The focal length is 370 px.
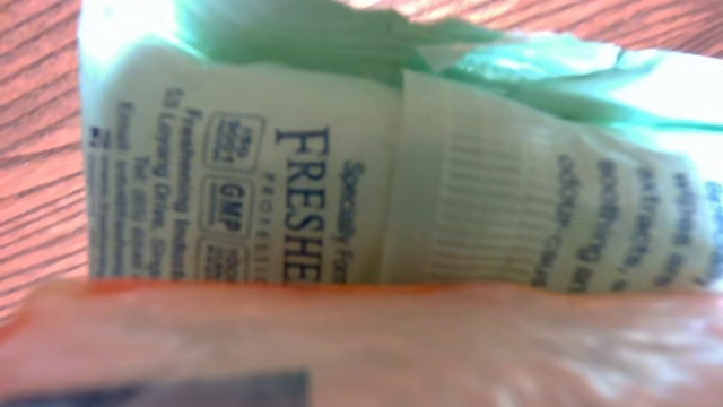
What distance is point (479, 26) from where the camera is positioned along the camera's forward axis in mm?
159

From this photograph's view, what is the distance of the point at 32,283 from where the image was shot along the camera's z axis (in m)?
0.154

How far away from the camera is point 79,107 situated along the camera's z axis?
145mm

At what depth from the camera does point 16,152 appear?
0.145 meters

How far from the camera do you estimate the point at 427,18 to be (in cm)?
15.7

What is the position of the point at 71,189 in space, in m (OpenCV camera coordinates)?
(-0.120, -0.006, 0.150)

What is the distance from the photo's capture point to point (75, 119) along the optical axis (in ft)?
0.480

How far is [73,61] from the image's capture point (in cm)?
14.3

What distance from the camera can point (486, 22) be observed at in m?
0.161

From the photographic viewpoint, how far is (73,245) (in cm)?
15.4
